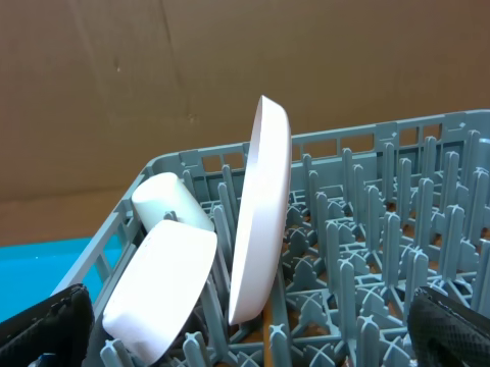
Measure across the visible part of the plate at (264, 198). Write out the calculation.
True size ≈ 14.9 cm
Edge pixels: (247, 320), (278, 104)
Size in the image = √((278 - 247)² + (320 - 104)²) = 218 px
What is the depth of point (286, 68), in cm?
54.2
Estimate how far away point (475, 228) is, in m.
0.363
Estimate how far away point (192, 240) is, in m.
0.267
